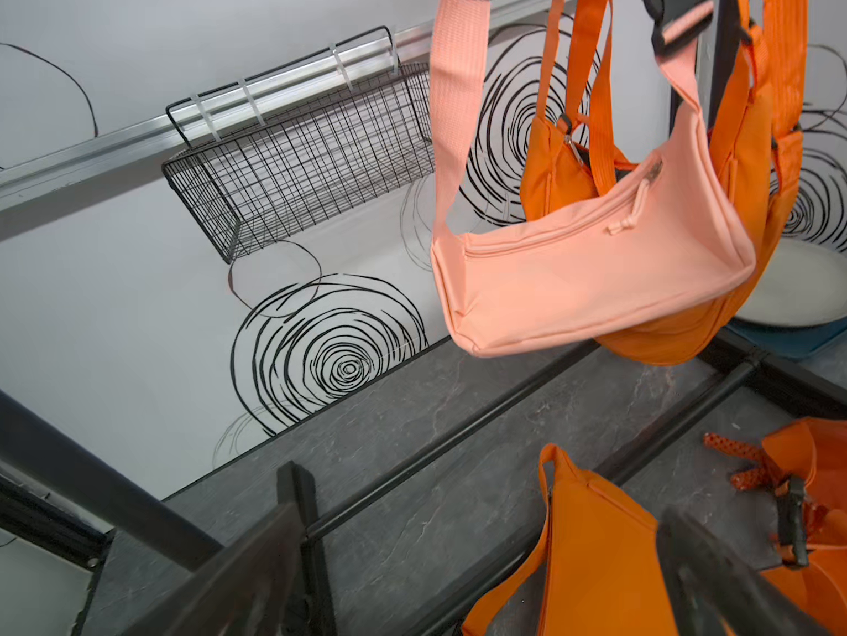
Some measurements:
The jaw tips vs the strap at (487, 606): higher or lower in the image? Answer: higher
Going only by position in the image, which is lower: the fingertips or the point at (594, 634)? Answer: the point at (594, 634)
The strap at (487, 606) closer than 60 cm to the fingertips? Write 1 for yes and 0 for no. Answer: 1
